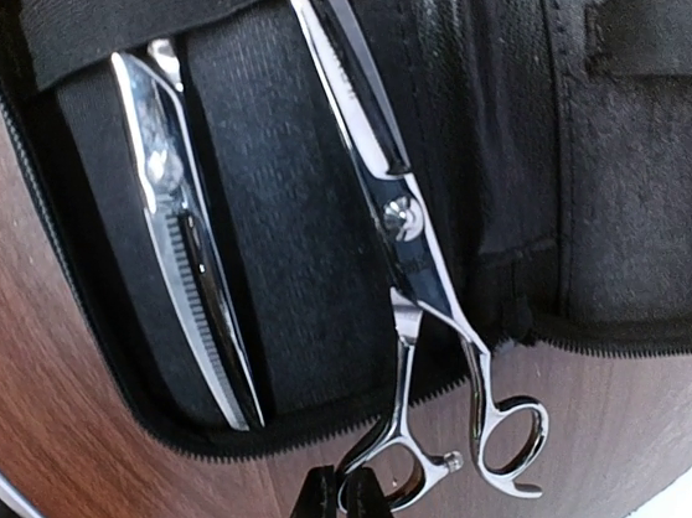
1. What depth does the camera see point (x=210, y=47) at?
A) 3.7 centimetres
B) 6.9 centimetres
B) 6.9 centimetres
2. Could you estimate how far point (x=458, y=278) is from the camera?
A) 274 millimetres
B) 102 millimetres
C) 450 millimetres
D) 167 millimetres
B) 102 millimetres
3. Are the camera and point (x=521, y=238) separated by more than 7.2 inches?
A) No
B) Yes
A) No
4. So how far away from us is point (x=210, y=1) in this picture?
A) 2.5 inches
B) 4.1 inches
A) 2.5 inches
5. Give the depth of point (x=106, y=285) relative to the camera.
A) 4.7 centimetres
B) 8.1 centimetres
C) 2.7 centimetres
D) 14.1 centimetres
B) 8.1 centimetres
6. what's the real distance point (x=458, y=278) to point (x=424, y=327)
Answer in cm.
1.5 centimetres
